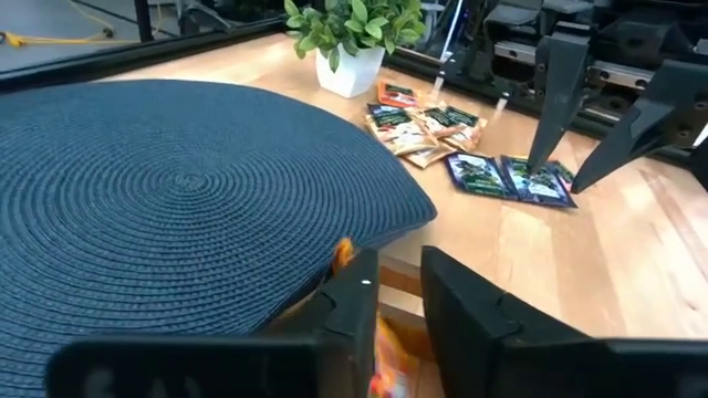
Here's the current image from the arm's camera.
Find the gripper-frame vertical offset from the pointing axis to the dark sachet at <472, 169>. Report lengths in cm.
Move 4.2 cm down.
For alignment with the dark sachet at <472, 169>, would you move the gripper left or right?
I'd say right.
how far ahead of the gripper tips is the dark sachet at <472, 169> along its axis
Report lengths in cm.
27.4 cm.
